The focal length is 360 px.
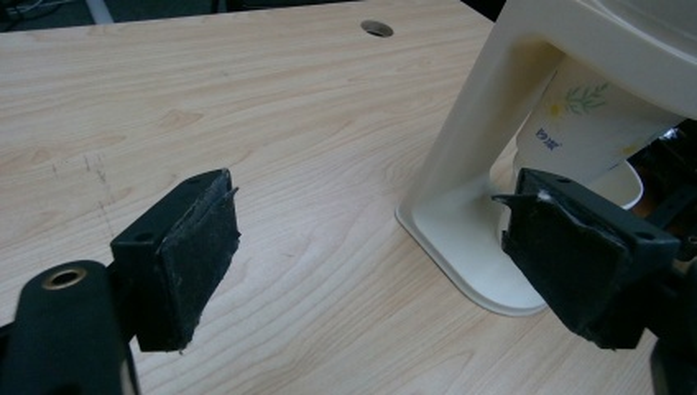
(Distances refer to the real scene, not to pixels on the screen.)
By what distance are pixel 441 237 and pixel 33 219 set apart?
0.949ft

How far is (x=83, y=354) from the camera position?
51 mm

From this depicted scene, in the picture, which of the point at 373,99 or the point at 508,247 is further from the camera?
the point at 373,99

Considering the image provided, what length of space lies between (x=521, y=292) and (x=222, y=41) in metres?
0.407

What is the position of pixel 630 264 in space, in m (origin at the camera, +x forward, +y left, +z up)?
(0.068, -0.054, -0.013)

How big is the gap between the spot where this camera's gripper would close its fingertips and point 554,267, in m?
0.055

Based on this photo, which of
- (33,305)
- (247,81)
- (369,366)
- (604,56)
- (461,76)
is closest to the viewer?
(33,305)

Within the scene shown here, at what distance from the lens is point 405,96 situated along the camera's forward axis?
1.390ft

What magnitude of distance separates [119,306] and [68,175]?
0.264 meters

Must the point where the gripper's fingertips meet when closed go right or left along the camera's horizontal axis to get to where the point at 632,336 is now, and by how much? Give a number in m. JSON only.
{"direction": "right", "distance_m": 0.055}

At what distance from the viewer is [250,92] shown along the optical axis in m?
0.368

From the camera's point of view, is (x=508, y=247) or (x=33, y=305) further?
(x=508, y=247)

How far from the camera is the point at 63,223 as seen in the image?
24.0 cm

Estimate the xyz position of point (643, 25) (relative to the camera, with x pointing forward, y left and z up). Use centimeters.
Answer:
(14.2, -11.8, 6.9)

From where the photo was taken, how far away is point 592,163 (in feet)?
0.632

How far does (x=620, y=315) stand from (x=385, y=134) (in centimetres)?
31.1

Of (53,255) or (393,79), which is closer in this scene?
(53,255)

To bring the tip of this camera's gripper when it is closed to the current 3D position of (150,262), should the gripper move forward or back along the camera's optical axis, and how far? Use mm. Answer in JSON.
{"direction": "back", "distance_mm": 40}

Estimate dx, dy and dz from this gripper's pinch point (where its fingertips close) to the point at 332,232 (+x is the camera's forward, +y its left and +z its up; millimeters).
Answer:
(172, 17, -32)

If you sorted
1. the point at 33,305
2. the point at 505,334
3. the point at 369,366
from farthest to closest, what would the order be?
the point at 505,334 → the point at 369,366 → the point at 33,305

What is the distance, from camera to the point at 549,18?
15.9cm

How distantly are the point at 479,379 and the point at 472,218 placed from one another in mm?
126

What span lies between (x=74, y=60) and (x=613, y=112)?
443mm

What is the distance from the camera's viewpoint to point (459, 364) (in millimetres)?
234

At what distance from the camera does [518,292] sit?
0.267m

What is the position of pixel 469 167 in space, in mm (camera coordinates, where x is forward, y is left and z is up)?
(280, -95, 24)

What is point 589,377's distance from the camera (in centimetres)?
24.6
